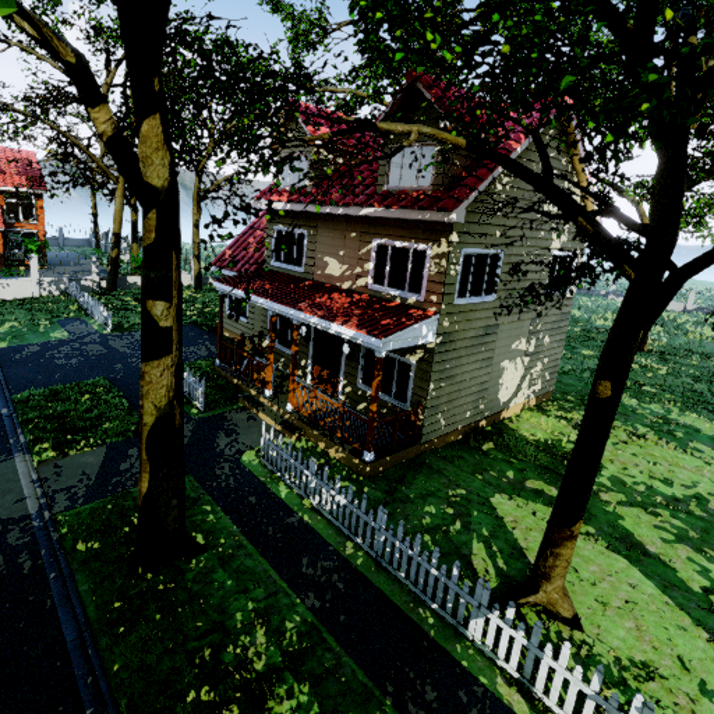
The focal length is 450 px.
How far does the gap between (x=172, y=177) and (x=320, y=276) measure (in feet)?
24.9

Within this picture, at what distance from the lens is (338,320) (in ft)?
36.2

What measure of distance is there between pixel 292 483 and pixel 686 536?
8.54 meters

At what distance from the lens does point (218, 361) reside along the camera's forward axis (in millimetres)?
16043

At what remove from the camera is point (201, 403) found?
13.4m

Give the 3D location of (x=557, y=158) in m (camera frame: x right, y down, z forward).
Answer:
(5.73, -5.77, 12.95)

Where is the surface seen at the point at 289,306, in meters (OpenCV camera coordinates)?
(-1.88, -1.44, 12.13)

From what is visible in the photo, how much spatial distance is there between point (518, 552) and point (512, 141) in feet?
30.5

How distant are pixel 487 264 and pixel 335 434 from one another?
6.07 metres

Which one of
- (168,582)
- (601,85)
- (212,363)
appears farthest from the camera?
(212,363)

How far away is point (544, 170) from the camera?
6.53 m

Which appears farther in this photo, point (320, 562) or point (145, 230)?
point (320, 562)

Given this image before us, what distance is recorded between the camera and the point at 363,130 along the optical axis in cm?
737

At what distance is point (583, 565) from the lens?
906 centimetres

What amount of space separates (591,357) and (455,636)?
2028 cm

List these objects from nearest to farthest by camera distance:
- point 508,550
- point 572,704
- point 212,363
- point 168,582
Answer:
1. point 572,704
2. point 168,582
3. point 508,550
4. point 212,363

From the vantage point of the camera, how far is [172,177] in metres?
6.77

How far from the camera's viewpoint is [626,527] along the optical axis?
1044 centimetres

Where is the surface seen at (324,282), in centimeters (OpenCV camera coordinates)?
(-107, -242, 1404)

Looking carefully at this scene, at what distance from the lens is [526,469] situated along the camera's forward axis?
12.3 metres

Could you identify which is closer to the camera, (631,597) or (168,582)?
(168,582)

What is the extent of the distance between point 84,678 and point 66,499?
164 inches

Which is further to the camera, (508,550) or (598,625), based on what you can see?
(508,550)
